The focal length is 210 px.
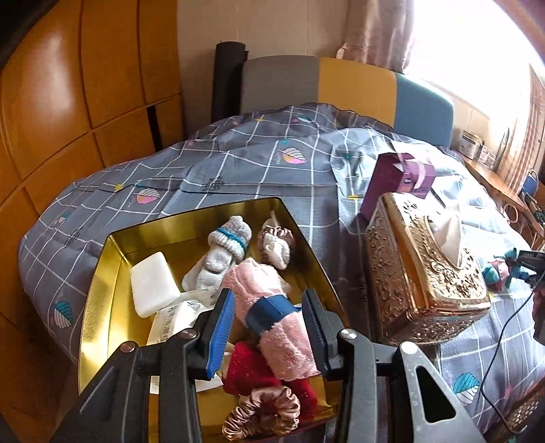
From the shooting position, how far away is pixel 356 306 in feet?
0.750

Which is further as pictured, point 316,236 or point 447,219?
point 316,236

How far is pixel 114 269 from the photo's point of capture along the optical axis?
255 mm

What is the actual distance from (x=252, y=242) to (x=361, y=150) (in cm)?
46.1

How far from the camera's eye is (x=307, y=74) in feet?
2.441

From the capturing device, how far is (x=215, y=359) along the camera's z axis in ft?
0.234

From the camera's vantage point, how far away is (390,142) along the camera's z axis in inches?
26.50

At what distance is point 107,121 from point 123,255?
78.8cm

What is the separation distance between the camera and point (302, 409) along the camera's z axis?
0.416 feet

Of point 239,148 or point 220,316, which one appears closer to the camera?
point 220,316

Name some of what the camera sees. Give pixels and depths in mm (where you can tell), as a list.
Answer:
- brown scrunchie (285, 233): 249 mm
- bronze scrunchie (262, 409): 123 mm
- blue band (268, 307)
- grey-white rolled sock (221, 251): 243 mm
- gold tin (102, 265): 223 mm
- gold embossed tissue box (422, 269): 141 mm

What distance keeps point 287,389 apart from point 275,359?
0.027 m

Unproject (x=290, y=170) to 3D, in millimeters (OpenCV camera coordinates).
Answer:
(53, -158, 469)

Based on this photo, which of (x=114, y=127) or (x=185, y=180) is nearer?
(x=185, y=180)

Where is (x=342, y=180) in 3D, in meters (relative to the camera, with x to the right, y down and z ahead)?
(0.165, -0.127, 0.432)

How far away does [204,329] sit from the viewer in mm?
81

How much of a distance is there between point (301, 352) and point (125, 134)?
3.614 ft

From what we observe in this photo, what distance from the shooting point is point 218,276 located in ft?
0.752
